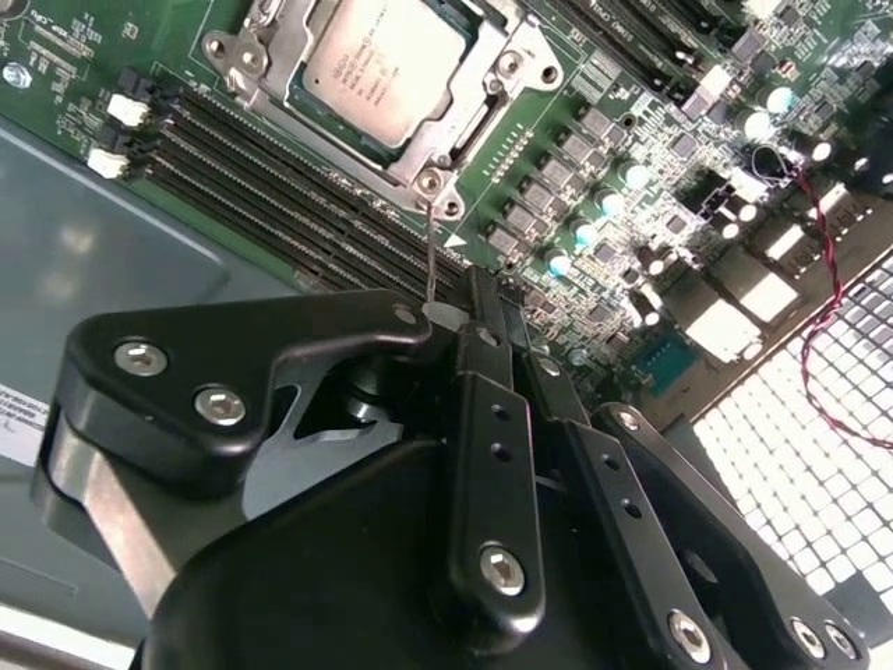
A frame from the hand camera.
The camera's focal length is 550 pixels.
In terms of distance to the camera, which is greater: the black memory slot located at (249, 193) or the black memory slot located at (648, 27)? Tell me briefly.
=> the black memory slot located at (249, 193)
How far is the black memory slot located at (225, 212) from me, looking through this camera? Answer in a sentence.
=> I'd say 205 mm.
